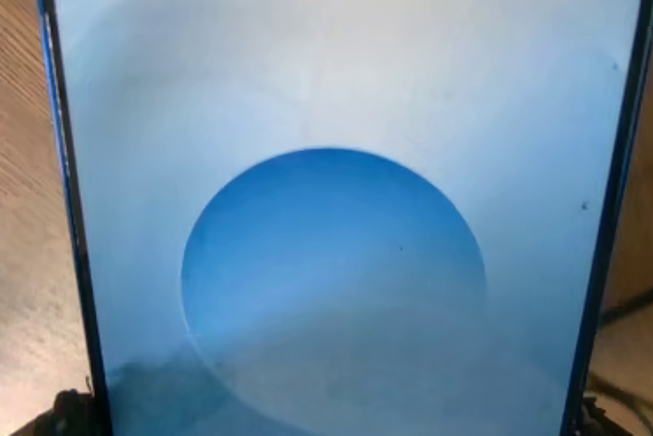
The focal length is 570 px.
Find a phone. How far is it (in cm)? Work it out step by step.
Position in the image: (345, 83)
Opposite edges: (72, 230), (613, 230)
Size in the image = 613 - 72 = 541 px
Physical size ≈ 7.5 cm
Distance from the camera = focal length × physical size / size in the image = 570 × 7.5 / 541 = 7.9 cm
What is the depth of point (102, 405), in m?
0.091
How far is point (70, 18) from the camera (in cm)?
7.3
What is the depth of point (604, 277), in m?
0.078
